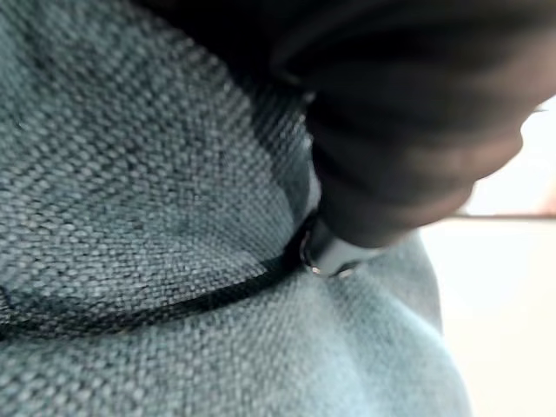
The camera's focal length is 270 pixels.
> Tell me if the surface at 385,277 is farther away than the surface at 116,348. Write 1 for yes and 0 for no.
1
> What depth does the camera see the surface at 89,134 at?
6.2 centimeters.
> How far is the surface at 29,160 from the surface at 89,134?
1.4 centimeters.
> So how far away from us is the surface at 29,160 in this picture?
6.0 centimeters.
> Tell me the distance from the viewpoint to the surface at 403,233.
6.7 centimeters.
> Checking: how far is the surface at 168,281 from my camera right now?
7.3 centimeters.
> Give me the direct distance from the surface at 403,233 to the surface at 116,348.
7.6 centimeters.
